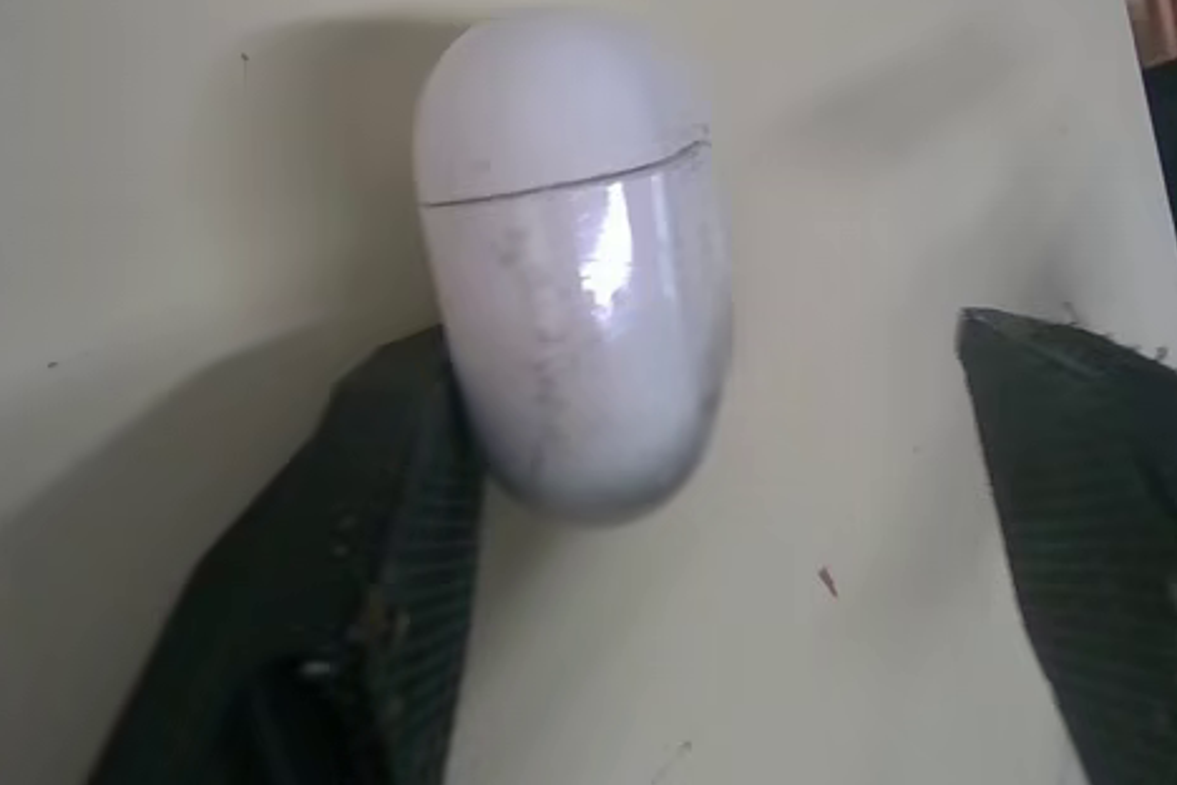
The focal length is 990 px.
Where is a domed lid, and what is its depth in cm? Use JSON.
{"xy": [541, 99], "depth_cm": 7.8}
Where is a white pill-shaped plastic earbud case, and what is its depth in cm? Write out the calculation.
Pixel: (564, 149)
Endpoints: (541, 14), (618, 519)
Size in the image = sqrt((618 - 541)^2 + (519 - 14)^2) = 511 px
True size: about 4.3 cm
Depth = focal length * true size / size in the image = 990 * 4.3 / 511 = 8.3 cm
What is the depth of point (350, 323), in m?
0.086
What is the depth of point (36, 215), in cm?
7.2
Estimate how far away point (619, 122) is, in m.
0.080
